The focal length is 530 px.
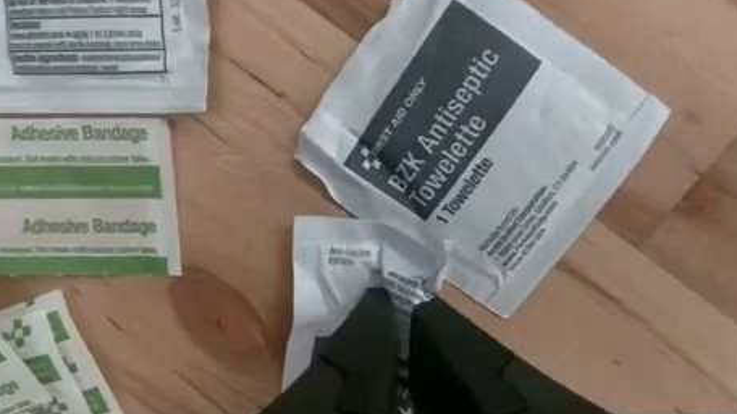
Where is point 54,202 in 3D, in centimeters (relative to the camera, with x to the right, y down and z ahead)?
(-5.2, -0.1, 8.6)

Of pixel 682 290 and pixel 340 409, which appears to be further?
pixel 682 290

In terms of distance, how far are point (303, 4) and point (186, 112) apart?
2.5 cm

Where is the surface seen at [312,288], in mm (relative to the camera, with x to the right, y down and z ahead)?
(-9, 14, 88)

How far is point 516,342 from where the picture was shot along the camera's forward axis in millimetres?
89

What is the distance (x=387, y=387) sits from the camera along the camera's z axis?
0.217 feet

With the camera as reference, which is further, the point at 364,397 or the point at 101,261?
the point at 101,261

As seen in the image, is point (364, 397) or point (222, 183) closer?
point (364, 397)

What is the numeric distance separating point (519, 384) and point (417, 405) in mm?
28

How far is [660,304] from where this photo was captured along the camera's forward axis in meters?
0.087

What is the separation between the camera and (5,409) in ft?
0.304

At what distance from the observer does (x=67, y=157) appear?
0.276 feet

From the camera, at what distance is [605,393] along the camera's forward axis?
0.091m

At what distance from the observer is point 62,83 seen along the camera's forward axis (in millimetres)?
82

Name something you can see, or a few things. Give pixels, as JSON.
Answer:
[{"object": "small white packet", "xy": [333, 266]}, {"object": "BZK Antiseptic Towelette packet", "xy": [485, 120]}]

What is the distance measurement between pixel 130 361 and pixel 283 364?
28 mm

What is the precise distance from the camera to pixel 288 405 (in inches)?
2.39
